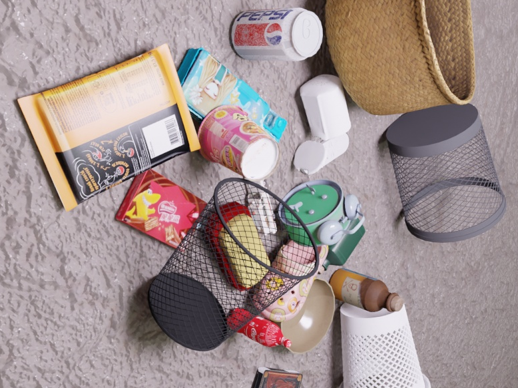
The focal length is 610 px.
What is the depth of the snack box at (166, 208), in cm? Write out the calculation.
Edges: (128, 189), (191, 227)
Real size ≈ 11.3 cm
Size in pixels = √((191 − 128)² + (227 − 189)²) = 74 px
Distance from the camera = focal length × real size / size in pixels = 610 × 11.3 / 74 = 93.1 cm
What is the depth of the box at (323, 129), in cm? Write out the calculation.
Edges: (323, 75), (314, 173)
Real size ≈ 17.9 cm
Size in pixels = √((323 − 314)² + (173 − 75)²) = 98 px
Distance from the camera = focal length × real size / size in pixels = 610 × 17.9 / 98 = 111.4 cm
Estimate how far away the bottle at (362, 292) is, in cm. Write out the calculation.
Edges: (329, 280), (403, 305)
Real size ≈ 15.9 cm
Size in pixels = √((403 − 329)² + (305 − 280)²) = 78 px
Distance from the camera = focal length × real size / size in pixels = 610 × 15.9 / 78 = 124.3 cm
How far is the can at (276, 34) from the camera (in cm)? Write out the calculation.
Edges: (230, 34), (323, 34)
Real size ≈ 14.6 cm
Size in pixels = 323 − 230 = 93 px
Distance from the camera = focal length × real size / size in pixels = 610 × 14.6 / 93 = 95.8 cm
